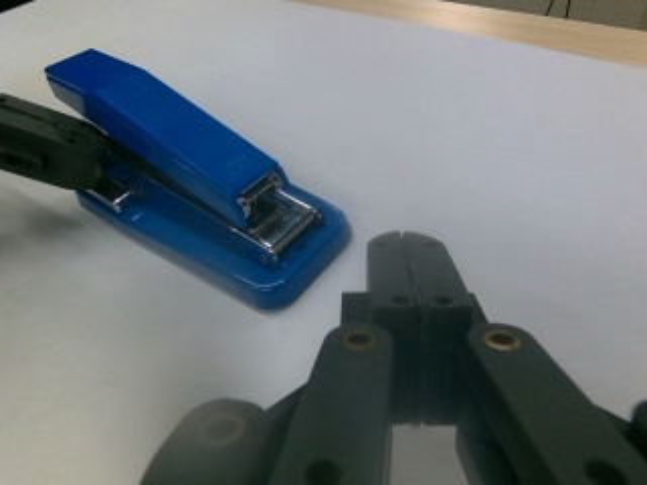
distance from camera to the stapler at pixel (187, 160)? approx. 155 millimeters
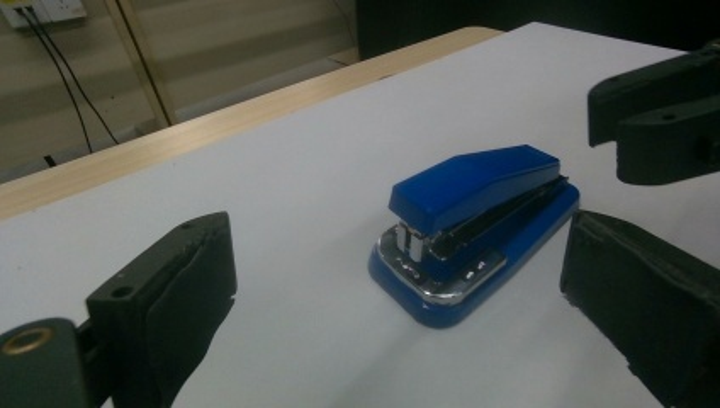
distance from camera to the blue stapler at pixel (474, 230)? approx. 181 millimeters
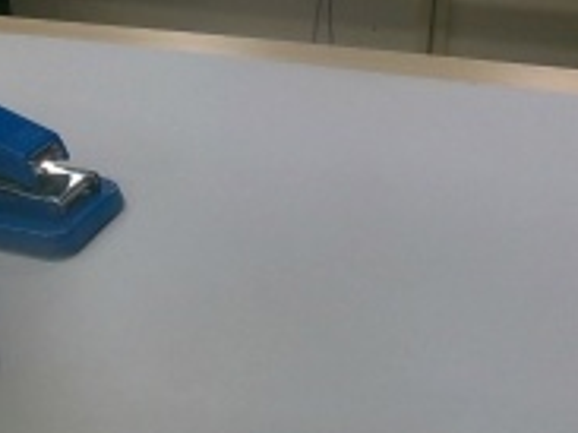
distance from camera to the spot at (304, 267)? approx. 258 millimeters
